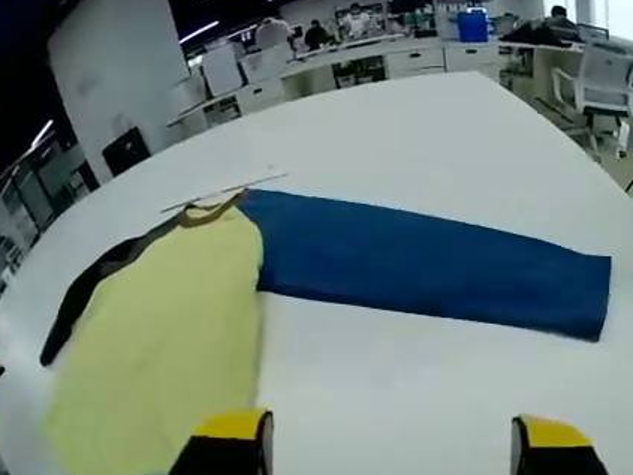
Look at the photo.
The z-distance from the camera to pixel <484, 168> is 346 millimetres.
Comparing pixel <135, 231> with pixel <166, 165>, the object at greater depth is pixel <166, 165>.
From the viewpoint of this photo, pixel <383, 174> is 400 millimetres away.
Pixel <126, 357> is at a depth of 284 millimetres.
